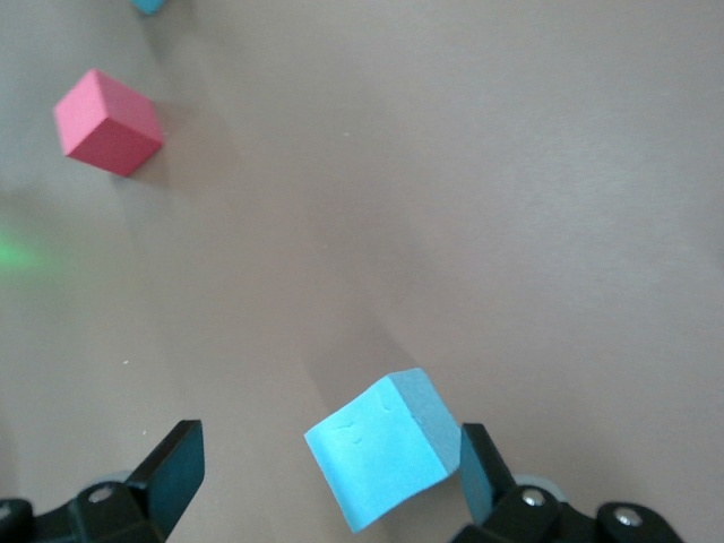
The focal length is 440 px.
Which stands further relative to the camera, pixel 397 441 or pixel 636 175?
pixel 636 175

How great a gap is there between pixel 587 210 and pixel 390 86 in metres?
0.166

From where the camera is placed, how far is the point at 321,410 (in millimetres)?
309

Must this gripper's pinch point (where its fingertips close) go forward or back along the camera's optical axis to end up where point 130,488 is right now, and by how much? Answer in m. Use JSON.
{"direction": "back", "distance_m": 0.051}

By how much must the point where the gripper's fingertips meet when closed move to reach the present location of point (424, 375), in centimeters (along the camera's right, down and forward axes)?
(4.9, 0.5, 11.6)

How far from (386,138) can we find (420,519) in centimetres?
25.6

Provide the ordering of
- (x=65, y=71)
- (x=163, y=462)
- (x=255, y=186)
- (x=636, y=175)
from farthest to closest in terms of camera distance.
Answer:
1. (x=65, y=71)
2. (x=255, y=186)
3. (x=636, y=175)
4. (x=163, y=462)

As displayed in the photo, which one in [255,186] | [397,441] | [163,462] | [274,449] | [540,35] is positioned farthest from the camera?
[255,186]

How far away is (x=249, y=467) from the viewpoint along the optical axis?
328 mm

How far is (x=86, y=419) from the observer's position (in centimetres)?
41.2

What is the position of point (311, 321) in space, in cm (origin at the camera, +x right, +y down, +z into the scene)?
(-3.9, 3.6, 32.3)

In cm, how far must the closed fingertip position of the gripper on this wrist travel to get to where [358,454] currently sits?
7.7

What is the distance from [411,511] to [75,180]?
47.5 centimetres

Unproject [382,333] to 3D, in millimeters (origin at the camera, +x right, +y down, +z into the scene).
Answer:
(12, 41, 298)

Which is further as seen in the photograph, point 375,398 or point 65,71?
point 65,71

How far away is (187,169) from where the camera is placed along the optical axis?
0.403 meters

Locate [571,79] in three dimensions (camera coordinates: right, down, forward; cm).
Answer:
(12.8, -12.0, 26.9)

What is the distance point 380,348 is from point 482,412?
7.6 centimetres

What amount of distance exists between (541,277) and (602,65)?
0.135m

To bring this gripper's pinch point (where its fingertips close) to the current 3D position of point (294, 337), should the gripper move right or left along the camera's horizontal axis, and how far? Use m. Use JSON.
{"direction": "left", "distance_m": 0.042}

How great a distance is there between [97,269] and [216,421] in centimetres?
21.4

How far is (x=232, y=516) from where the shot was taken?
12.88 inches

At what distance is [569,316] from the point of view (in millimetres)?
251

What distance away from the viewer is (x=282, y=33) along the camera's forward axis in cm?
37.8

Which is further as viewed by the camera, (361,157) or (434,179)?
(361,157)

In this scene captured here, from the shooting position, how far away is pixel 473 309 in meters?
0.275

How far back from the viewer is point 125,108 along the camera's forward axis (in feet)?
1.302
